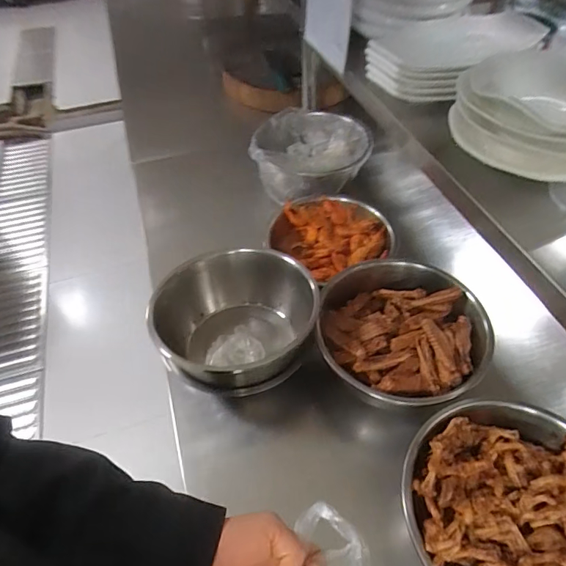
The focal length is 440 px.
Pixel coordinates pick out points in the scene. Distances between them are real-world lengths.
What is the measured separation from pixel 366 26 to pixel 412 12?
0.104 meters

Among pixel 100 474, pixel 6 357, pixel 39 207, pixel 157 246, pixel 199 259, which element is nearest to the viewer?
pixel 100 474

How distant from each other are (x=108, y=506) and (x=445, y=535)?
354mm

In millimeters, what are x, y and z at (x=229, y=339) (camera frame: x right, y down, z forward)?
(-85, 89, 687)

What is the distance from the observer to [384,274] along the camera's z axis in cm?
77.0

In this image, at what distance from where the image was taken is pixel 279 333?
0.748 m

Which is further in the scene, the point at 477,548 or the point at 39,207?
the point at 39,207

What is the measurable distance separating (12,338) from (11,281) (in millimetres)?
345

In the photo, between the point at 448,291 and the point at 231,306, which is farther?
the point at 231,306

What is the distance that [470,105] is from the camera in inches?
22.81

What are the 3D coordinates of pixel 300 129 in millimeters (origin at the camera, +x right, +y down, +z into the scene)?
(42, -375, 1066)

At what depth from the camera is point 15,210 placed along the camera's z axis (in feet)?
7.451

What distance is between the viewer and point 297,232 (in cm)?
93.0

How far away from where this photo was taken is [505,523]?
48.9 centimetres

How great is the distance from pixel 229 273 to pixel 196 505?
1.541 feet

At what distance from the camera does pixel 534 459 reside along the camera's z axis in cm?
54.0

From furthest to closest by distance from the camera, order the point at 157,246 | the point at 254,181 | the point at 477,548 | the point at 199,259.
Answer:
1. the point at 157,246
2. the point at 254,181
3. the point at 199,259
4. the point at 477,548

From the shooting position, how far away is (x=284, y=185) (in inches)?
38.89

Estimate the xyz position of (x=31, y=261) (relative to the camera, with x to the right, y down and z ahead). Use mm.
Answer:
(-1178, -101, 2044)

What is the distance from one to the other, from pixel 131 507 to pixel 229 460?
1.341ft

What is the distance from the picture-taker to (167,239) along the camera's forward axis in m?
1.292

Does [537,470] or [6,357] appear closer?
[537,470]

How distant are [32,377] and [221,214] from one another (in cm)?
100.2
